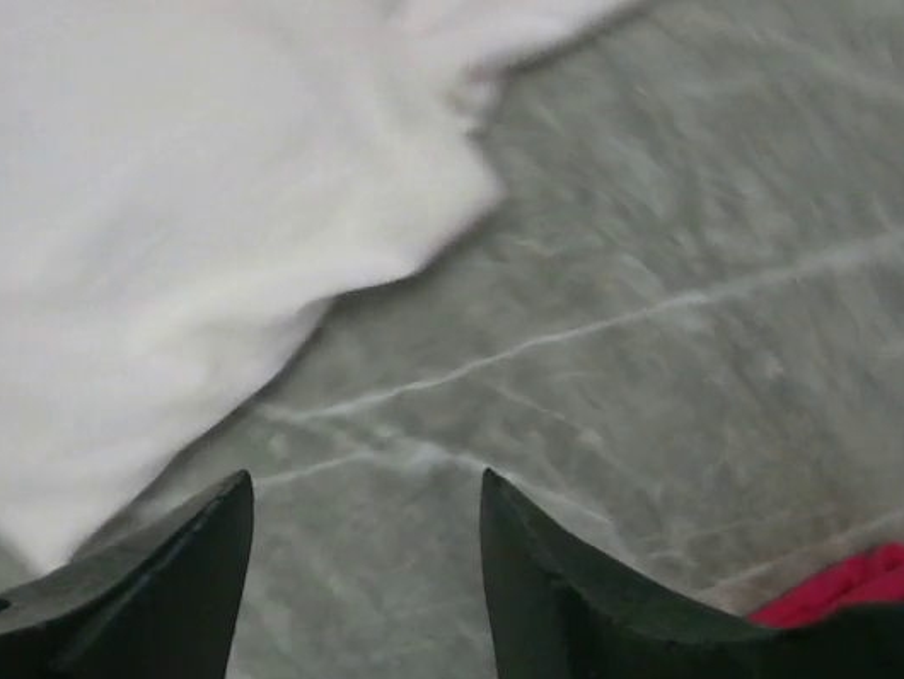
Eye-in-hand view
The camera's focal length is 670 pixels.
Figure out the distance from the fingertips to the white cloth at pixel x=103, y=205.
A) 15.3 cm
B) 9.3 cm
A
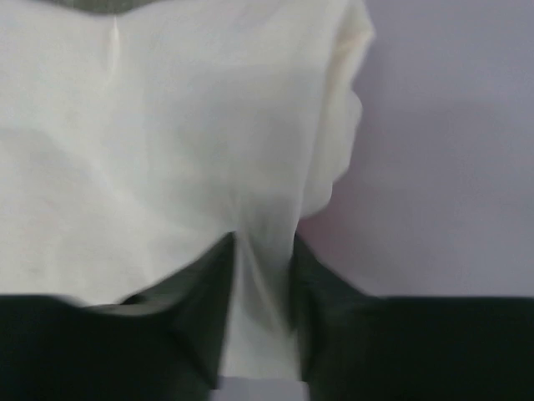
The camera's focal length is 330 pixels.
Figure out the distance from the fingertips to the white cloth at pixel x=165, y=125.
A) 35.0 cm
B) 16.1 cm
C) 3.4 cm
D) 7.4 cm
D
